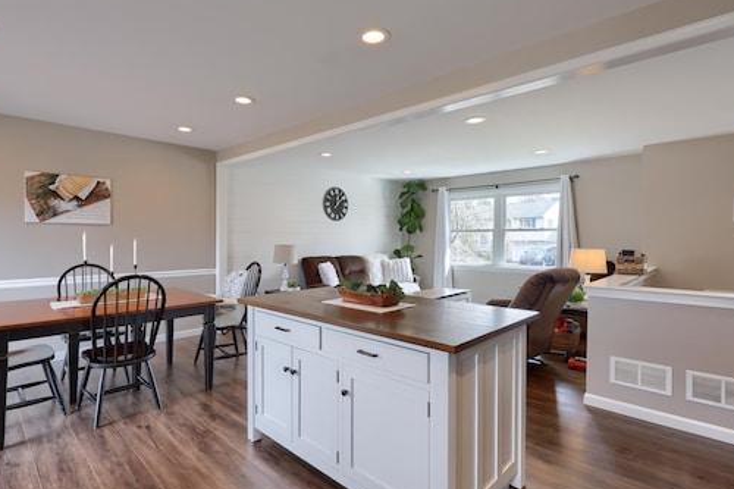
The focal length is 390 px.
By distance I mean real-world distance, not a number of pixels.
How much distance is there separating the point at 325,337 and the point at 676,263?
4608 mm

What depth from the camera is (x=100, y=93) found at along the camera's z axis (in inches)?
118

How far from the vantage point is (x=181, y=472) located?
2.10 metres

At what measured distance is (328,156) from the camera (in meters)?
5.29

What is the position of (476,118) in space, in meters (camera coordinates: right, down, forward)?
(0.97, -1.15, 3.70)

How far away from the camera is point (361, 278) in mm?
6517

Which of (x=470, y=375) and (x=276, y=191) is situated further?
(x=276, y=191)

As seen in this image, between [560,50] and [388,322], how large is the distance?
5.89 feet

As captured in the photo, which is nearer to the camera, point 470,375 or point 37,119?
point 470,375

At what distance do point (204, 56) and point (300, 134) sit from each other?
1.54 meters

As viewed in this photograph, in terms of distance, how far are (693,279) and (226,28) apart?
17.4ft

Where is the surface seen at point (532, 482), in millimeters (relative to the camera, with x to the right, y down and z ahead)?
(868, 1270, 2184)

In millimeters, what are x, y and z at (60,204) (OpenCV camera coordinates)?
(-3166, -409, 3798)

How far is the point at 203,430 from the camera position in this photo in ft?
8.39

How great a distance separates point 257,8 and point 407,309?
69.0 inches

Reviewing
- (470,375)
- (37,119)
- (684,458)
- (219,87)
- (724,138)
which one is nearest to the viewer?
(470,375)

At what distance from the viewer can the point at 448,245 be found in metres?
7.44

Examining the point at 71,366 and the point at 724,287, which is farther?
the point at 724,287

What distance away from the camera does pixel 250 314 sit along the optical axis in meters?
2.45

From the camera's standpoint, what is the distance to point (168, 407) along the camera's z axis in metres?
2.86

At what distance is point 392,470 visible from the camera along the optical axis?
1.74m

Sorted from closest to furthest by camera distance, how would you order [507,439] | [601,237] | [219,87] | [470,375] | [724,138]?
[470,375] < [507,439] < [219,87] < [724,138] < [601,237]

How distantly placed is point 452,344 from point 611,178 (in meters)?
5.37
